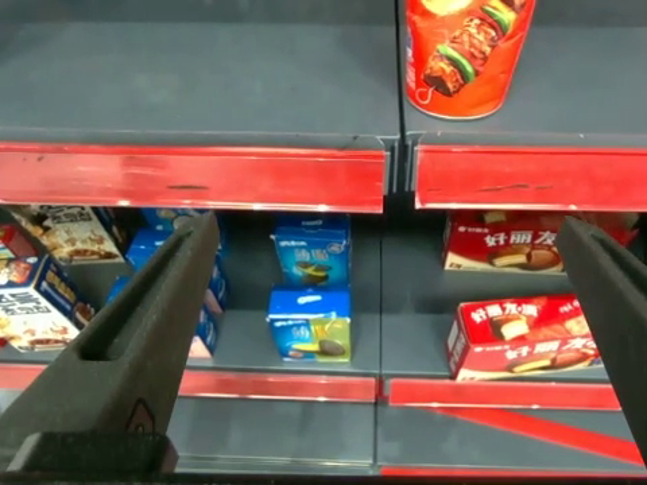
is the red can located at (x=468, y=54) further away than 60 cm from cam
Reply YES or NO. NO
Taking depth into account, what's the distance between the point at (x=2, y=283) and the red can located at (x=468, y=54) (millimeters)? About 573 mm, straight-line.
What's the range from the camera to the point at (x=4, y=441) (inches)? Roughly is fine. Its depth is about 3 in.
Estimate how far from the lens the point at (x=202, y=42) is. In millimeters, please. 354 mm.
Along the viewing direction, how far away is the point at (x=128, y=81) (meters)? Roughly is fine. I'd estimate 0.33 m.
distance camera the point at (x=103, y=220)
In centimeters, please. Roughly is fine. Maybe 67 cm.
